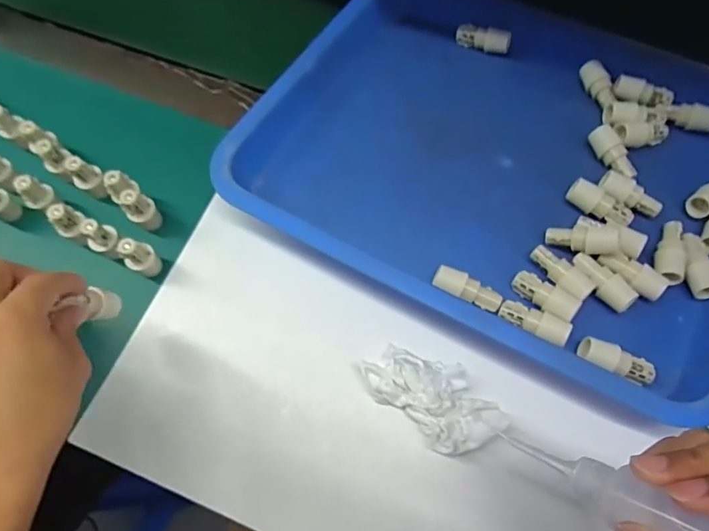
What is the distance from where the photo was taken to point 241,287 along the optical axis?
417 millimetres

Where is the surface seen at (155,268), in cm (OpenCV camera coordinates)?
(-16.9, 0.4, 42.4)

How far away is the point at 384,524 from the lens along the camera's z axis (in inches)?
13.28

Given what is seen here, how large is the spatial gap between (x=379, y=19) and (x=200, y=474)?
1.487ft

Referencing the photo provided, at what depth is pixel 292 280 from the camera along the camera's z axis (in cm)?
41.3

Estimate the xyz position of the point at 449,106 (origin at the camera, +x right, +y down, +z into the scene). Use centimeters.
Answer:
(9.6, -15.6, 48.2)

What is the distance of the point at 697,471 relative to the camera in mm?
179

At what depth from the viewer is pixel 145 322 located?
0.408 m

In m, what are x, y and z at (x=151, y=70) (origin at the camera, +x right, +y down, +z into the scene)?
(-0.208, -0.199, 0.527)

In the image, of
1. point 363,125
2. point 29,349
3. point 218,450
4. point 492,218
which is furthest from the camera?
point 363,125

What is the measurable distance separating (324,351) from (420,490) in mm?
130

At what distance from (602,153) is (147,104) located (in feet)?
1.438

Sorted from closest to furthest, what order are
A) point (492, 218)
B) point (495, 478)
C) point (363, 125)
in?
point (495, 478) → point (492, 218) → point (363, 125)

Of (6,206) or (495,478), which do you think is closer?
(495,478)

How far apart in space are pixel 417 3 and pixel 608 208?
303mm

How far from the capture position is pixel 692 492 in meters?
0.171

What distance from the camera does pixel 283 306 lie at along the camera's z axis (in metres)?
0.409

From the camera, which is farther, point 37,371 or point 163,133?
point 163,133

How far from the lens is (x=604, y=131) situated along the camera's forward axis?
1.369ft

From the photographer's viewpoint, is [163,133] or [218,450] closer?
[218,450]

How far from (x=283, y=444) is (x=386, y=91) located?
13.33 inches

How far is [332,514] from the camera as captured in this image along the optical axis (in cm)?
34.3

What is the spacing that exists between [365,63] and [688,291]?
35.3 centimetres
